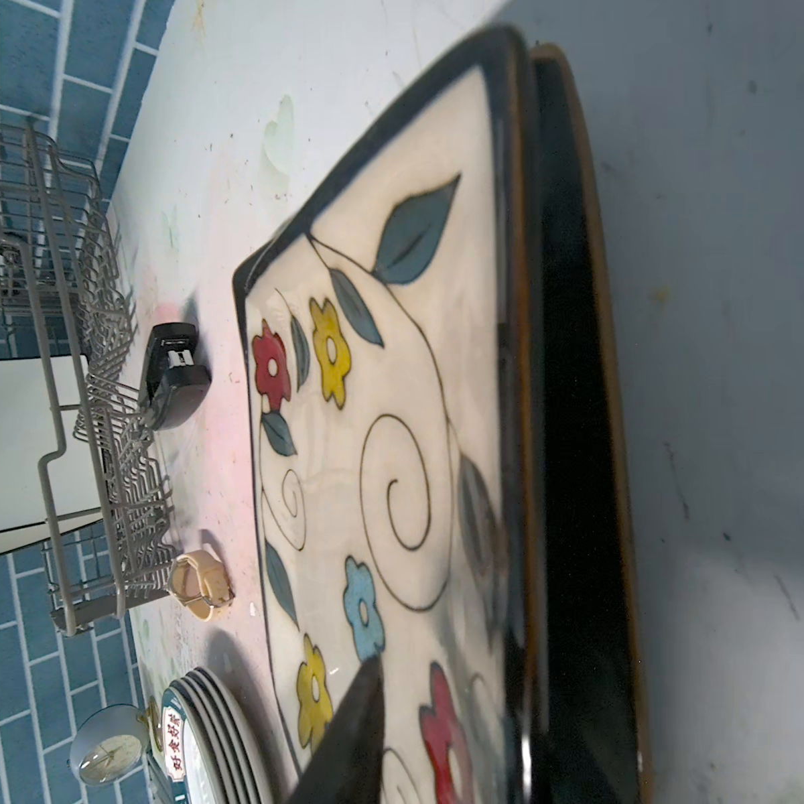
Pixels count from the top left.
Looking at the image, is the round plate at column 224, row 693 situated on the gripper's left or right?
a) left b) right

a)

Looking at the image, is the flowered plate at column 384, row 299 situated on the gripper's left or right?
a) left b) right

a)

How far must you still advance to be level with the flowered plate at column 384, row 299?
a) 42 mm b) 91 mm c) 194 mm d) 415 mm

a)

